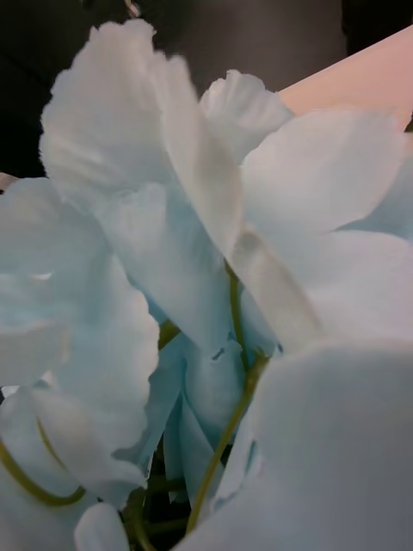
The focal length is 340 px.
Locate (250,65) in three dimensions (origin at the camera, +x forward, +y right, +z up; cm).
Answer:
(125.6, 17.3, 79.2)

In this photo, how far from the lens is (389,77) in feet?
0.978

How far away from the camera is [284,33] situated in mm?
1217

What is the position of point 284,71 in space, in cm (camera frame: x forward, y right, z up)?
(119.1, 28.4, 73.0)

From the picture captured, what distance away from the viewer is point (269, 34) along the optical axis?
124.2 cm

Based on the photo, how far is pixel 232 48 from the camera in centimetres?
130.3

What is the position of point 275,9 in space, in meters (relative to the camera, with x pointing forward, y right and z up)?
(1.249, 0.266, 0.997)

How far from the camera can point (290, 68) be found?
3.880 feet

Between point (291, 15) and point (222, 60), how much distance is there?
283 mm

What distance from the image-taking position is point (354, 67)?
31.3 cm

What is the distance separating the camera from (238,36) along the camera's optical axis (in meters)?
1.302

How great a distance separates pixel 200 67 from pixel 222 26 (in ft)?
0.627

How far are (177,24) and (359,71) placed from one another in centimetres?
147.0

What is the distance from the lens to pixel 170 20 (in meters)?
1.465

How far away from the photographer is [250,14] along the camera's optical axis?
51.13 inches

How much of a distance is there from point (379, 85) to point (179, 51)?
137.3 cm
